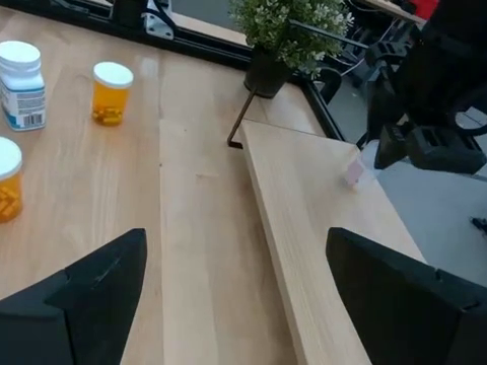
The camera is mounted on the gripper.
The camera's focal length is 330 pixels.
fingertip approach distance the bottle near (x=21, y=82) (centimetres): 24.4
the bottle near (x=21, y=82) L/R of the fingertips: left
